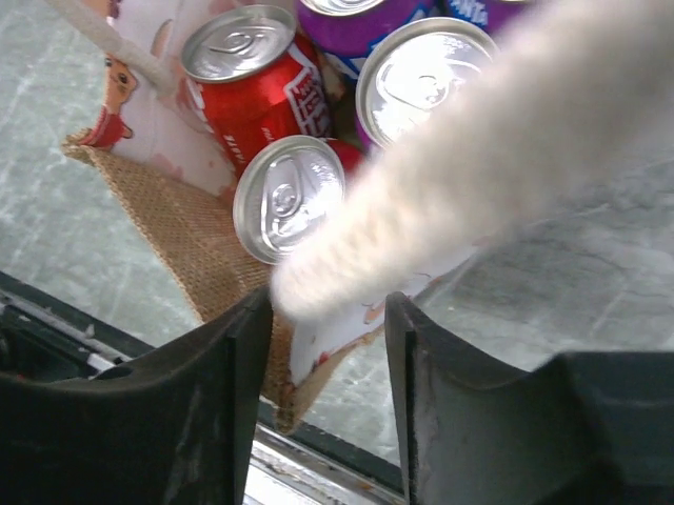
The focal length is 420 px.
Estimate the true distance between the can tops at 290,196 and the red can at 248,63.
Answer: around 6 centimetres
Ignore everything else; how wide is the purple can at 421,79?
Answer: around 3 centimetres
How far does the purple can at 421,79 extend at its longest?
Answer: around 5 centimetres
